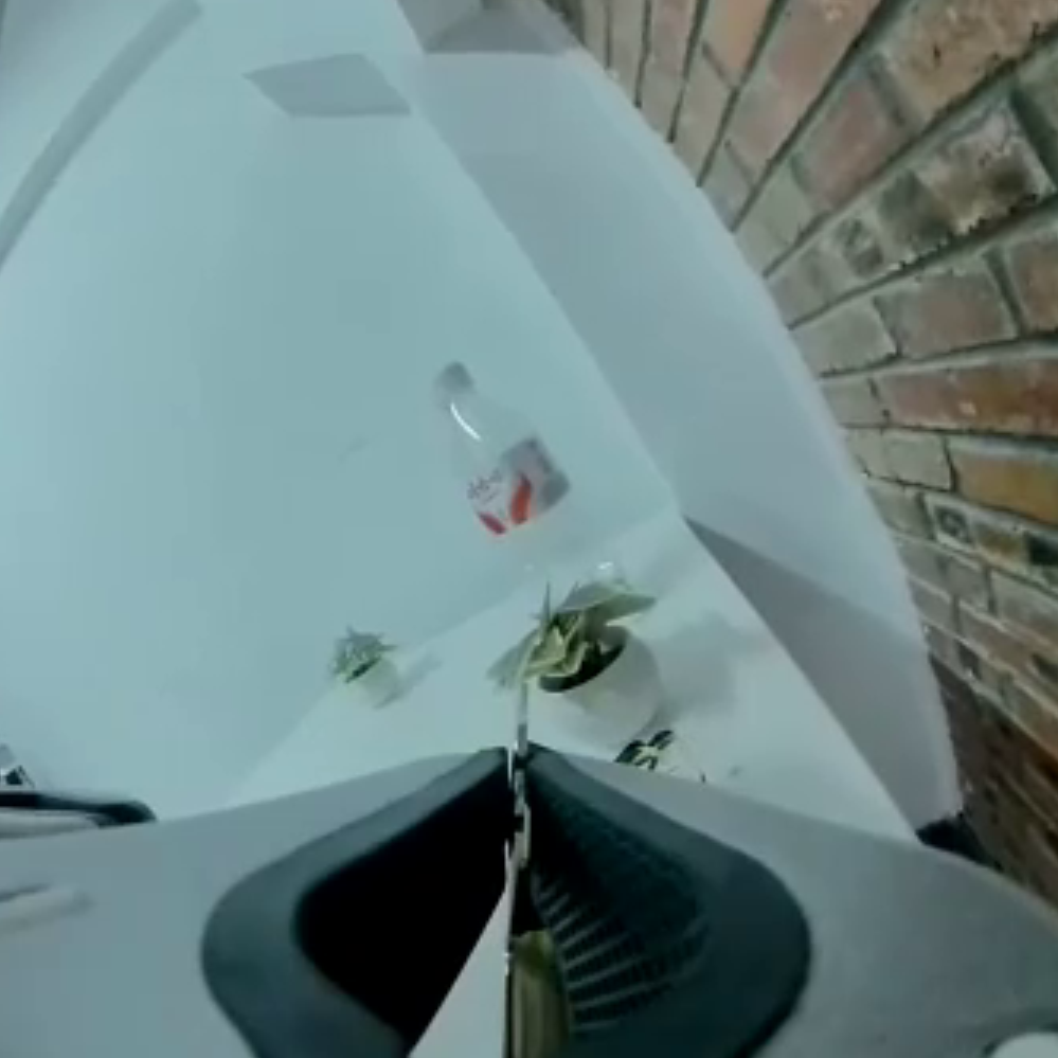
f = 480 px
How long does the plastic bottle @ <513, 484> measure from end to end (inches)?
4.8 in.
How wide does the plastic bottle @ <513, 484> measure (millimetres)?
56 mm.
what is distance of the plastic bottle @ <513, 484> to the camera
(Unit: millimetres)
313 mm.
